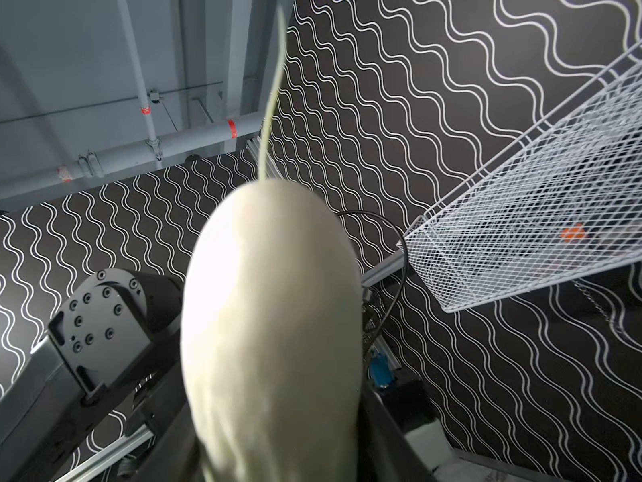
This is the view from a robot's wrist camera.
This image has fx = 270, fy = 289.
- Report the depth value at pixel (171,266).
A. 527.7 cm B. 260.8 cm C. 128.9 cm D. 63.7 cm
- D
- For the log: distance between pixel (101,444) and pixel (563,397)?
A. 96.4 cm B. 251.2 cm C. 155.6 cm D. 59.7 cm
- D
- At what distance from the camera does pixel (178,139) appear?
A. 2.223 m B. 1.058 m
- A
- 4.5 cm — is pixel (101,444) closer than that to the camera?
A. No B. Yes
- A
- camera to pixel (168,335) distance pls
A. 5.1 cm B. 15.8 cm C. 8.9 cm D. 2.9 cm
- B
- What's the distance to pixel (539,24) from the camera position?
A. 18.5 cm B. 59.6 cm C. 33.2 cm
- C
